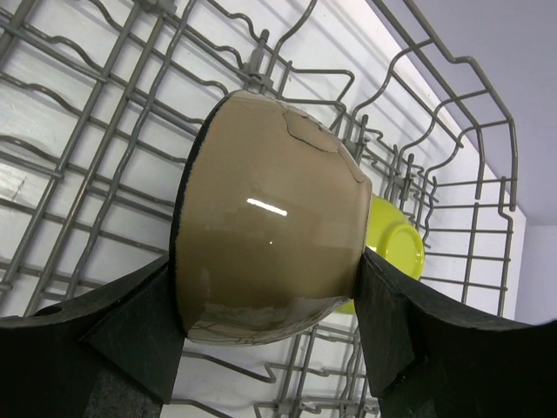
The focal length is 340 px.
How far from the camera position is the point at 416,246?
281mm

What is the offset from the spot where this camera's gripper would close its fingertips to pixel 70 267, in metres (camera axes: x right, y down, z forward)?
(-0.112, 0.014, 0.035)

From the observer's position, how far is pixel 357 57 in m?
0.346

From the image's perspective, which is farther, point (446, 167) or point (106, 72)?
point (446, 167)

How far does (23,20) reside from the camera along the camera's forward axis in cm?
17.3

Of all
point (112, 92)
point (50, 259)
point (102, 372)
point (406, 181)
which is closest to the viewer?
point (102, 372)

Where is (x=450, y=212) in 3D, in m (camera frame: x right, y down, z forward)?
(0.225, 0.007, 0.463)

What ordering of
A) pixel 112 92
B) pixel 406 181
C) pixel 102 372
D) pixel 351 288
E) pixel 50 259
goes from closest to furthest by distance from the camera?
1. pixel 102 372
2. pixel 351 288
3. pixel 50 259
4. pixel 112 92
5. pixel 406 181

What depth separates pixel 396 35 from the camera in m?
0.381

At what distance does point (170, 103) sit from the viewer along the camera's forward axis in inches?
8.69

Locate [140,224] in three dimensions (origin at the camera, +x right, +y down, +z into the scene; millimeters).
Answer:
(-88, 10, 208)

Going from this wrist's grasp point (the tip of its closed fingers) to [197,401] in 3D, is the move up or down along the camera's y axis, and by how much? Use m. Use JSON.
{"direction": "down", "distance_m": 0.112}

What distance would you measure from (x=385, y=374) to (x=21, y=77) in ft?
0.697

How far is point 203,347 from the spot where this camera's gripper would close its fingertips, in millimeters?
123

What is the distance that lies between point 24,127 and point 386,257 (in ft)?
0.785

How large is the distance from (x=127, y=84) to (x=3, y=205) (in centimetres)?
9.2

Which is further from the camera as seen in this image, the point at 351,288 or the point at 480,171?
the point at 480,171

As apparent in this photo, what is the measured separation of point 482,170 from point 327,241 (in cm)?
35.4

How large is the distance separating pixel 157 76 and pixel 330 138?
137 millimetres

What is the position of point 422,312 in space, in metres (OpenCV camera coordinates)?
(0.030, 0.023, 0.073)

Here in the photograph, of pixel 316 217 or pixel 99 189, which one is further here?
pixel 99 189

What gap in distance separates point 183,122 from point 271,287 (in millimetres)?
157

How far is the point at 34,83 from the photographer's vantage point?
175mm

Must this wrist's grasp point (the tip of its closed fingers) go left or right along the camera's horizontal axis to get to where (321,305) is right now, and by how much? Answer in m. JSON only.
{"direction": "right", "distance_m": 0.018}

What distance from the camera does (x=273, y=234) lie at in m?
0.105

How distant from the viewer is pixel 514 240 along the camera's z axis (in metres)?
0.631

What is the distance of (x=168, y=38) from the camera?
0.221 metres
